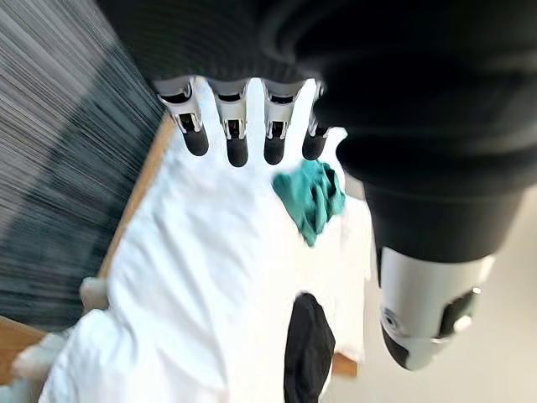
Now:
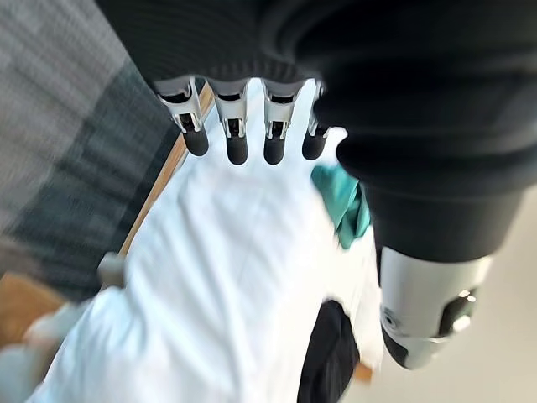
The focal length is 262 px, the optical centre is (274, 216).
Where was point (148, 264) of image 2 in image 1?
[130, 281]
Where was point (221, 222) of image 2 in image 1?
[197, 232]
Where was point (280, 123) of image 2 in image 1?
on the gripper
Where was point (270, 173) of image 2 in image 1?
[235, 183]
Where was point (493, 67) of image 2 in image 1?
on the gripper
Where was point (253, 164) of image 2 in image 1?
[222, 177]
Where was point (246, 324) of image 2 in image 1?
[229, 322]
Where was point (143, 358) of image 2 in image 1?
[134, 368]
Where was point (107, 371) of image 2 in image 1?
[101, 385]
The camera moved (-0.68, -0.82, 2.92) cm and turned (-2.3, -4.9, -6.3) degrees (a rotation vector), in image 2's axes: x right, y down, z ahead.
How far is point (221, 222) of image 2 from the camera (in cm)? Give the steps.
In image 1: (197, 232)
Lens distortion: small
Without the rotation = (197, 232) rotated by (2.3, 4.9, 6.3) degrees = (220, 214)
Shift in y = 214 − 222 = -8 px, too small to triangulate
Depth ≈ 27.9 cm
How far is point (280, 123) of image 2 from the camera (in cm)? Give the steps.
In image 1: it moves with the camera, so can't triangulate
Depth ≈ 14.4 cm
